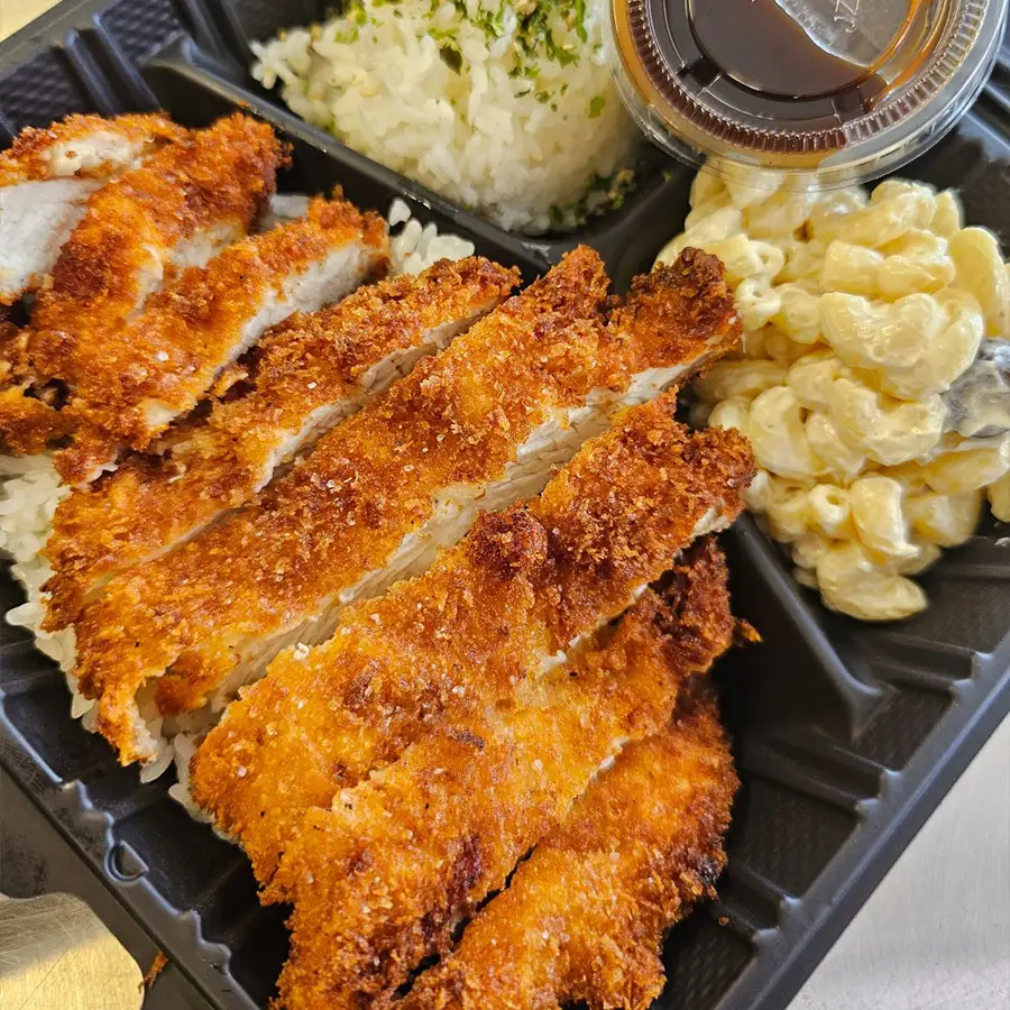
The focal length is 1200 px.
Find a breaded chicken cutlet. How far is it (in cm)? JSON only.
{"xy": [394, 486], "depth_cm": 21.9}
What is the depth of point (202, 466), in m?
0.220
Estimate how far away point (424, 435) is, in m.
0.221
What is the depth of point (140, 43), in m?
0.250
